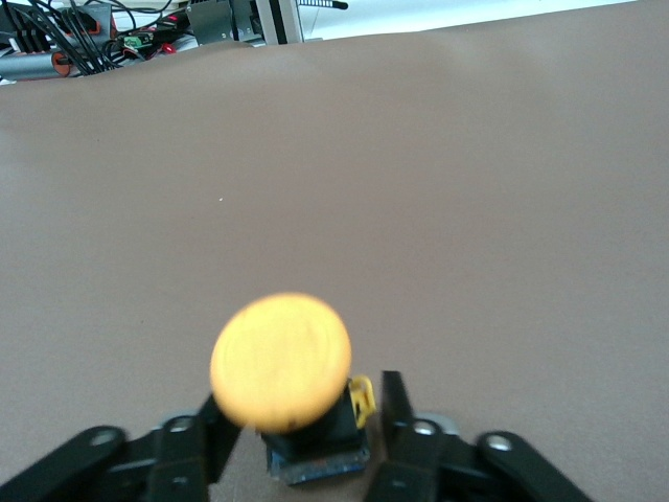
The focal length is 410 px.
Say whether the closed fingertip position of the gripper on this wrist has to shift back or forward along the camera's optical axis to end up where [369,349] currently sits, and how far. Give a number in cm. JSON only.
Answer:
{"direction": "forward", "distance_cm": 2.3}

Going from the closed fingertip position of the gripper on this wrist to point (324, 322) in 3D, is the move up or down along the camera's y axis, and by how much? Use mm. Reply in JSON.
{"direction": "up", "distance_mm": 44}

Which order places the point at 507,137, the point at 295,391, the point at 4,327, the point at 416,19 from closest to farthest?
the point at 295,391, the point at 4,327, the point at 507,137, the point at 416,19

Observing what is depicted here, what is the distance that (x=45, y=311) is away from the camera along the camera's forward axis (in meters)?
0.23

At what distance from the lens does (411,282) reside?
0.694 ft

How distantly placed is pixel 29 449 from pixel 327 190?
0.21 m

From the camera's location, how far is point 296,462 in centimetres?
13.7

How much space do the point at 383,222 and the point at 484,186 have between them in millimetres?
71

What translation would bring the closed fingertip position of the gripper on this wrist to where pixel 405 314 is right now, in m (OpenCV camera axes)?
(0.043, -0.034, 0.034)

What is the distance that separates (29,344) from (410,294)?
0.21 m

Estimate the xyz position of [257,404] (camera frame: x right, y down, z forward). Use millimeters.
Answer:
(-20, 37, 100)

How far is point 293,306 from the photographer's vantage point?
4.60 inches

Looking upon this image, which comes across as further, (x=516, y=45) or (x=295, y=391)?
(x=516, y=45)

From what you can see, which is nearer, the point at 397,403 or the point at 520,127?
the point at 397,403

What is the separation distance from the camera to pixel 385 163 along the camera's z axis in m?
0.29

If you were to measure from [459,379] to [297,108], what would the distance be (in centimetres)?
29.0

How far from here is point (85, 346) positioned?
211 mm

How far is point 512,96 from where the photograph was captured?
13.15 inches

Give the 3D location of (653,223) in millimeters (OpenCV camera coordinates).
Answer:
(171, -17, 217)

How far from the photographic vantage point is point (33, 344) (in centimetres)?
21.6

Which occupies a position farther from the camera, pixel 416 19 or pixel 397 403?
pixel 416 19

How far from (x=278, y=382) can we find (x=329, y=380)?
1.3cm

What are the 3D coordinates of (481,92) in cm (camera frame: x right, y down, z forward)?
(12.3, -14.0, 34.6)

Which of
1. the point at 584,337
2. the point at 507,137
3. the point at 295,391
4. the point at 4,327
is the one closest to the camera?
the point at 295,391

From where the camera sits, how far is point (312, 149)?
31.9cm

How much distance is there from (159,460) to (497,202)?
0.22 meters

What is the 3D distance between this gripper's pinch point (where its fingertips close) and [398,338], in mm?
52
